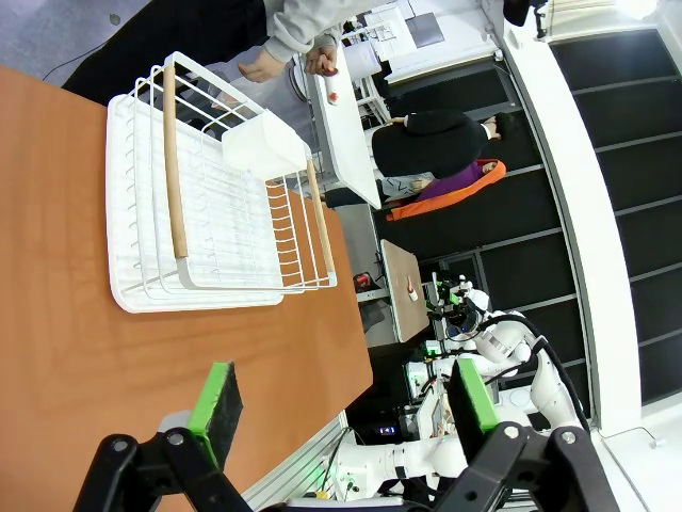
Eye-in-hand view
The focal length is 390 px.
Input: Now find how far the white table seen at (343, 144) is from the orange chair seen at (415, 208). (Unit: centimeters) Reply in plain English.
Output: The segment joining the orange chair seen at (415, 208) and the white table seen at (343, 144) has a length of 188.5 cm.
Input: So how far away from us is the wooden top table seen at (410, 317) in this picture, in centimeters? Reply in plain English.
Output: The wooden top table seen at (410, 317) lies at roughly 229.4 cm from the camera.
